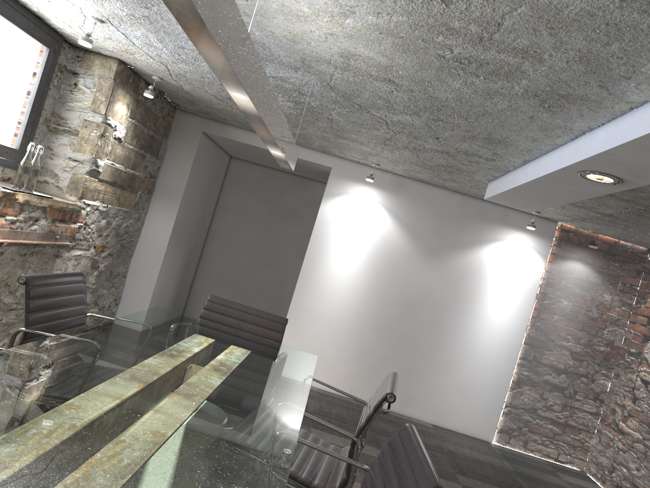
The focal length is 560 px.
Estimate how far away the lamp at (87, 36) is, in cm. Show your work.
Edges: (97, 18), (83, 46)
Actual size ≈ 18.3 cm
Size in pixels = √((97 − 83)² + (46 − 18)²) = 31 px
Depth = focal length × actual size ÷ size in pixels = 560 × 18.3 ÷ 31 = 330.6 cm
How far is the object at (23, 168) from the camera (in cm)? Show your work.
Edges: (31, 141), (18, 188)
Actual size ≈ 29.0 cm
Size in pixels = √((31 − 18)² + (188 − 141)²) = 49 px
Depth = focal length × actual size ÷ size in pixels = 560 × 29.0 ÷ 49 = 331.4 cm
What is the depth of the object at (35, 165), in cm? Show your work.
Edges: (40, 145), (30, 191)
Actual size ≈ 29.4 cm
Size in pixels = √((40 − 30)² + (191 − 145)²) = 47 px
Depth = focal length × actual size ÷ size in pixels = 560 × 29.4 ÷ 47 = 350.3 cm
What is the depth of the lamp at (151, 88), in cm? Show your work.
Edges: (155, 76), (147, 98)
Actual size ≈ 17.7 cm
Size in pixels = √((155 − 147)² + (98 − 76)²) = 23 px
Depth = focal length × actual size ÷ size in pixels = 560 × 17.7 ÷ 23 = 431.0 cm
